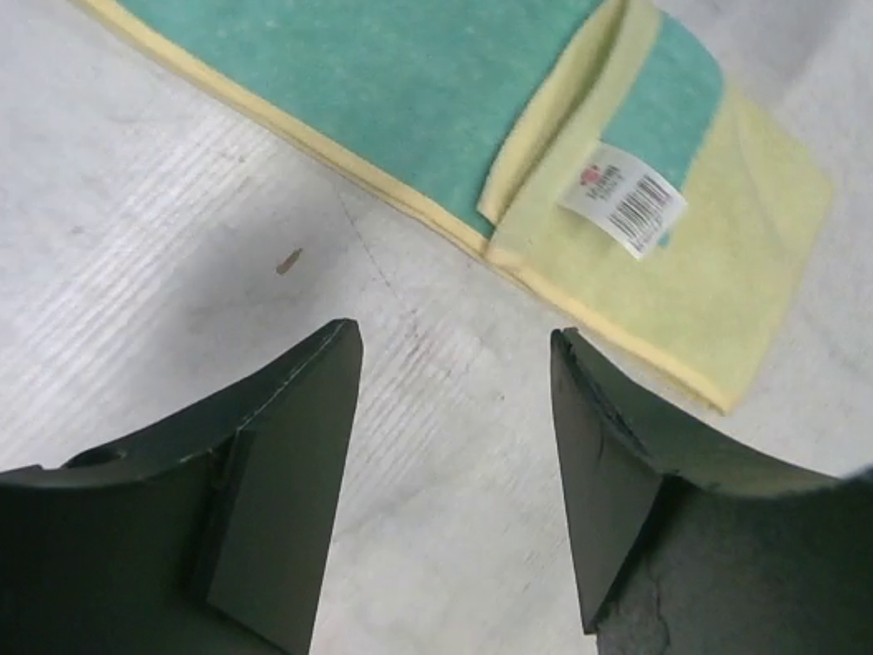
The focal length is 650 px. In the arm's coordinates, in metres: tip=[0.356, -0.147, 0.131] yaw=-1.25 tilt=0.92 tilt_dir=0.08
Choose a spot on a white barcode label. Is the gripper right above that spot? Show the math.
White barcode label: at (615, 192)
Going straight down, the gripper lands at: (381, 306)
Error right in the picture ≈ 0.088 m
Error up in the picture ≈ 0.046 m
Picture right, in the arm's axes = (cos(yaw), sin(yaw)) = (cos(-1.25), sin(-1.25)) = (0.315, -0.949)
Picture up, in the arm's axes = (-sin(yaw), cos(yaw)) = (0.949, 0.315)
Move = error right × picture right + error up × picture up = 0.088 × (0.315, -0.949) + 0.046 × (0.949, 0.315) = (0.071, -0.069) m
Goal = tip + move = (0.356, -0.147) + (0.071, -0.069) = (0.427, -0.216) m
Distance to move = √(0.071² + (-0.069)²) = 0.099 m
Lined up (within 0.02 m)? 0.099 ≥ 0.02, so no
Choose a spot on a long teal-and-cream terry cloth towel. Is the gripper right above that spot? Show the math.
Long teal-and-cream terry cloth towel: at (369, 5)
Going straight down, the gripper lands at: (381, 306)
Error right in the picture ≈ -0.005 m
Error up in the picture ≈ 0.117 m
Picture right, in the arm's axes = (cos(yaw), sin(yaw)) = (cos(-1.25), sin(-1.25)) = (0.315, -0.949)
Picture up, in the arm's axes = (-sin(yaw), cos(yaw)) = (0.949, 0.315)
Move = error right × picture right + error up × picture up = -0.005 × (0.315, -0.949) + 0.117 × (0.949, 0.315) = (0.109, 0.042) m
Goal = tip + move = (0.356, -0.147) + (0.109, 0.042) = (0.465, -0.105) m
Distance to move = √(0.109² + 0.042²) = 0.117 m
Lined up (within 0.02 m)? 0.117 ≥ 0.02, so no
